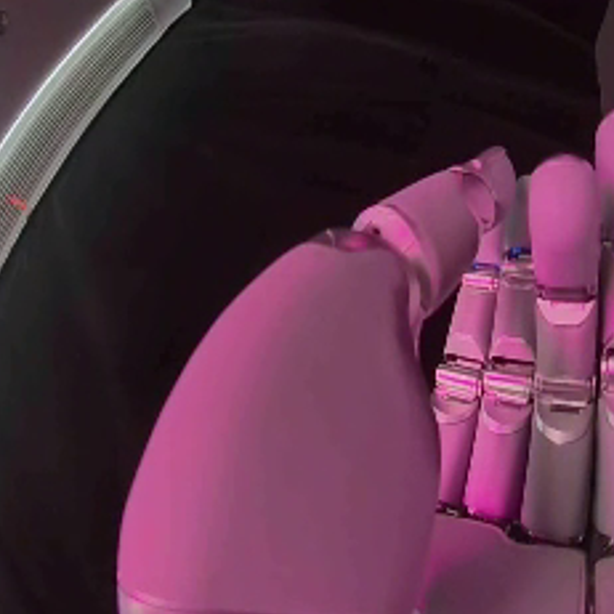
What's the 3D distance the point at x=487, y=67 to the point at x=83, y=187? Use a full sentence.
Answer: The real-world distance between the point at x=487, y=67 and the point at x=83, y=187 is approximately 114.4 centimeters.
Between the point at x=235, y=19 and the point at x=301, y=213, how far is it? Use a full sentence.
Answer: The direct distance between the point at x=301, y=213 and the point at x=235, y=19 works out to 78.9 centimeters.
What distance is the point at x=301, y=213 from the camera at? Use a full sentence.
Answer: Looking through the camera, the point at x=301, y=213 is about 71.4 centimeters away.
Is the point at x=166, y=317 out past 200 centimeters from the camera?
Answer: No
